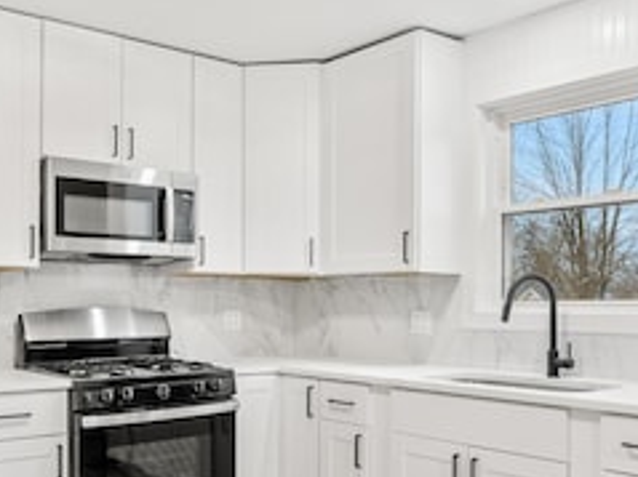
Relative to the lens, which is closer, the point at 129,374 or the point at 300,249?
the point at 129,374

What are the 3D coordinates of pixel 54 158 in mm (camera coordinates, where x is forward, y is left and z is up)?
(3411, 1110, 325)

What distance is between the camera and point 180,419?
328cm

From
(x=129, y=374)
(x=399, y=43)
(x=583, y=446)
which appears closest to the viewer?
(x=583, y=446)

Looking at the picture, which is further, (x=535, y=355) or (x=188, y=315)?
(x=188, y=315)

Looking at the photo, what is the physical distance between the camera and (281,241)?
4.13m

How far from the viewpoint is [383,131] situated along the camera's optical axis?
3.92 meters

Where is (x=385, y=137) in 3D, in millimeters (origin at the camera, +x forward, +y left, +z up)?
(3906, -286, 443)

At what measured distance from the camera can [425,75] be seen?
3792mm

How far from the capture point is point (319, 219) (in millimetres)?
4160

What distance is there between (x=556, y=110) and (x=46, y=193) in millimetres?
2180

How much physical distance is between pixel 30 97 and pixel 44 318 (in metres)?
0.95

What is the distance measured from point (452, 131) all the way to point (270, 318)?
143 cm

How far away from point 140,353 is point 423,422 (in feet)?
4.82

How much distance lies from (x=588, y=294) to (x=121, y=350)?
2.08 metres

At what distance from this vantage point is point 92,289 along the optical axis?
12.5 feet

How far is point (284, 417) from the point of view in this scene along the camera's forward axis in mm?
3747

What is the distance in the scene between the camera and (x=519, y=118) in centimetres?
389

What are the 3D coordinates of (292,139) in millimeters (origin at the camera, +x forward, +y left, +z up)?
(4202, 150, 472)

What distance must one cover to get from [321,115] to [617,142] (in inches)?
54.8

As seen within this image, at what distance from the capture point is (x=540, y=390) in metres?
2.89

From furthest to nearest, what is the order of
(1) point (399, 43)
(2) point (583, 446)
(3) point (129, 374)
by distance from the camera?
(1) point (399, 43) > (3) point (129, 374) > (2) point (583, 446)
